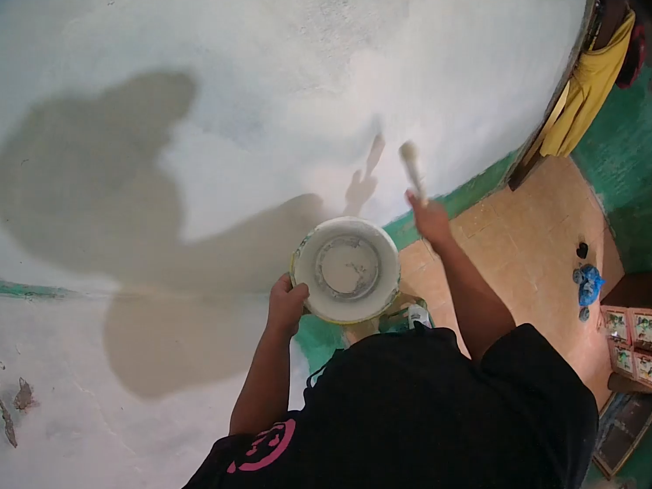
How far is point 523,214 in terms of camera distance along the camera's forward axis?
1.639m

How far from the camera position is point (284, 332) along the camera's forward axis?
42.2 centimetres

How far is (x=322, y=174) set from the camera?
599 mm

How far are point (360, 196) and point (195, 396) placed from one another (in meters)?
0.768

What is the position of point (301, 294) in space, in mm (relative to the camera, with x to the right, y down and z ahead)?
(-40, 81, 433)

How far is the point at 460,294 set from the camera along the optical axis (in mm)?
429

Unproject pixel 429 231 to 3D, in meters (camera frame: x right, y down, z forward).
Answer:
(0.186, -0.024, 0.460)

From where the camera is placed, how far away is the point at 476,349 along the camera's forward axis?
0.404 meters

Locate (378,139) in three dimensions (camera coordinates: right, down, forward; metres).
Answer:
(0.119, -0.235, 0.565)

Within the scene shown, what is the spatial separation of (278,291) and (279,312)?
0.132ft

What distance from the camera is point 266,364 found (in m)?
0.407

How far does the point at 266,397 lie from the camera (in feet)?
1.283

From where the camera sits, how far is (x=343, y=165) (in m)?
0.601

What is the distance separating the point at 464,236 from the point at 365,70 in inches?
70.04

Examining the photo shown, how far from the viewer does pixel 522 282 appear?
1630mm
